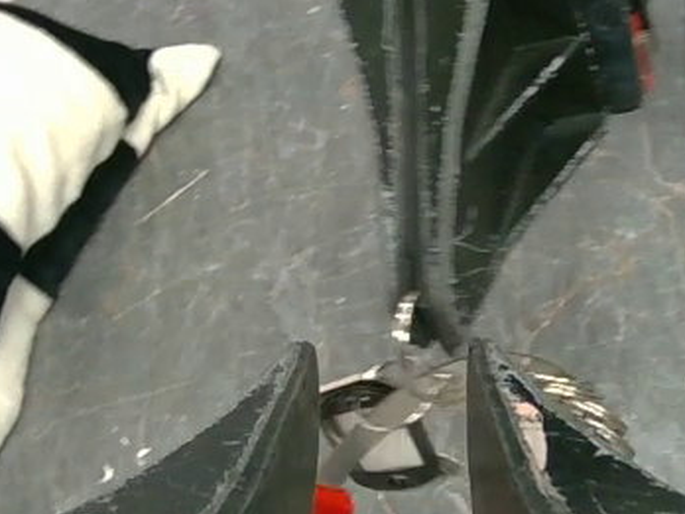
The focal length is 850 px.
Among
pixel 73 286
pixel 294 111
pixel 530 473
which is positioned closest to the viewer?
pixel 530 473

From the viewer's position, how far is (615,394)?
476mm

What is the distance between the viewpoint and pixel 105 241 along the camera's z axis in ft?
2.217

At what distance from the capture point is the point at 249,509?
8.1cm

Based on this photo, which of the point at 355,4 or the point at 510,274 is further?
the point at 510,274

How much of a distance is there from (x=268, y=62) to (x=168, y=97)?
0.093 metres

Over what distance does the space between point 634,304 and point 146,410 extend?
31.8 centimetres

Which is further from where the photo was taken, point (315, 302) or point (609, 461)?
point (315, 302)

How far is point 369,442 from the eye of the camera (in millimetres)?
174

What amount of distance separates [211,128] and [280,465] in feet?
2.109

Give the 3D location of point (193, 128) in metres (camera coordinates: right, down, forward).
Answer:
(-0.124, -0.108, 0.728)

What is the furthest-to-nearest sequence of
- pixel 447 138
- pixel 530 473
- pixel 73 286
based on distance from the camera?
pixel 73 286 → pixel 447 138 → pixel 530 473

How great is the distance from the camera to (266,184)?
2.173ft

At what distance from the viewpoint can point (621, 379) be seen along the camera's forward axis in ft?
1.579

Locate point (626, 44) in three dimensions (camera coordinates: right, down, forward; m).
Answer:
(0.068, -0.051, 0.199)

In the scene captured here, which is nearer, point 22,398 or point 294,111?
point 22,398

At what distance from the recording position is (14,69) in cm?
61.9

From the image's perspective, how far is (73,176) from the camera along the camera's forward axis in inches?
25.54

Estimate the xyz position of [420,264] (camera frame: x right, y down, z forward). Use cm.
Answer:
(1.5, 0.2, 16.6)

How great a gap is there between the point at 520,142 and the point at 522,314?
34.3 centimetres

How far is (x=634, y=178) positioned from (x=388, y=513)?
275 millimetres

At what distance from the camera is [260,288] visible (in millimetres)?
600

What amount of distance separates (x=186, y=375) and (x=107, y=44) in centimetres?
28.6
